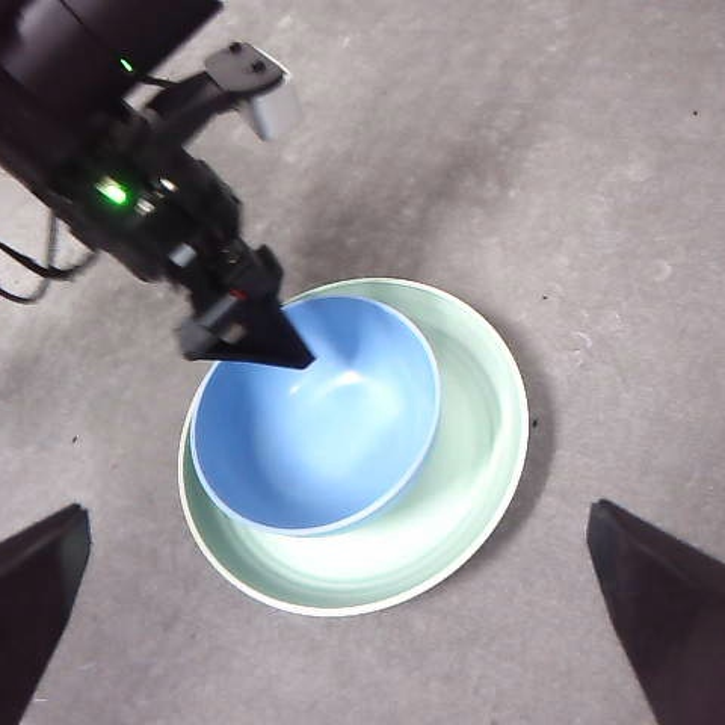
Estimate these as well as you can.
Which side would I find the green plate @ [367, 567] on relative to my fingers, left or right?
right

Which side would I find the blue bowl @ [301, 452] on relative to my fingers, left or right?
left

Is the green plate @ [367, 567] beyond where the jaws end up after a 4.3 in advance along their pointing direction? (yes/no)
yes

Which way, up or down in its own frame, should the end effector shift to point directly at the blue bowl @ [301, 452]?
down

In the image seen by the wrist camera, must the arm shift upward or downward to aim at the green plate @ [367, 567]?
down

